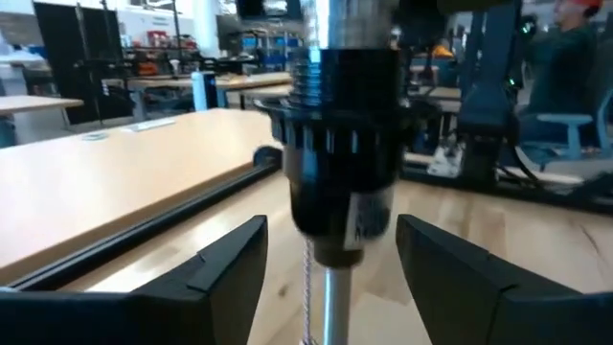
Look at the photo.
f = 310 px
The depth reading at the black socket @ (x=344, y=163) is 91 millimeters.
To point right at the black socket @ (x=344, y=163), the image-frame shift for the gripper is up.
